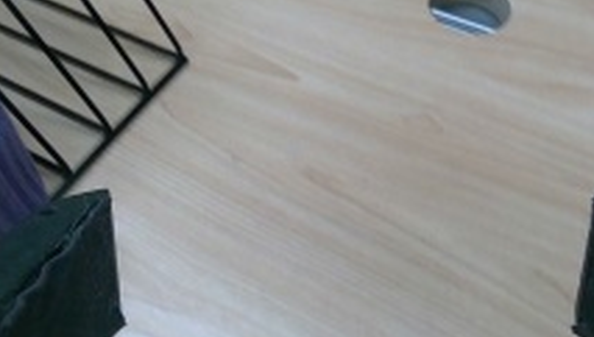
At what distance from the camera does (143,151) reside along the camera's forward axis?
0.311 m

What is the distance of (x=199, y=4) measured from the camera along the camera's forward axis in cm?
37.5

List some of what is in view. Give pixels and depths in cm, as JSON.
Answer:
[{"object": "rack", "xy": [71, 29], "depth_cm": 36.4}]

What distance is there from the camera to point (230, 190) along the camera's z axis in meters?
0.295

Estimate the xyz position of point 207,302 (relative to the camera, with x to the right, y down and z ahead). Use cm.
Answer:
(-3.9, 5.8, 26.1)

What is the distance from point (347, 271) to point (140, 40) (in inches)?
7.30

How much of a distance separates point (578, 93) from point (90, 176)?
25.9cm

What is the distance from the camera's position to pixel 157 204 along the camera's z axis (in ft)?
0.956

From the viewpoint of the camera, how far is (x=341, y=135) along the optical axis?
1.028ft

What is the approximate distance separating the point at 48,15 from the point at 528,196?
29.6 centimetres

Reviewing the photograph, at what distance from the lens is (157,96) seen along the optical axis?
1.091 feet

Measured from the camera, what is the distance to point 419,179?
296mm

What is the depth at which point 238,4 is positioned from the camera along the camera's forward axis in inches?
14.73

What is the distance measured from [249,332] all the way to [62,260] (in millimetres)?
186

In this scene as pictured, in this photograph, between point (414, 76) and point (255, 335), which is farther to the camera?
point (414, 76)

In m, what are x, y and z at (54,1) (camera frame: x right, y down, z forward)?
(-0.152, -0.105, 0.380)

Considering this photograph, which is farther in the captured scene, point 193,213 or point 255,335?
point 193,213

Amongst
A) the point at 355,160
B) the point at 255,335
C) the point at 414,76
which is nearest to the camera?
the point at 255,335
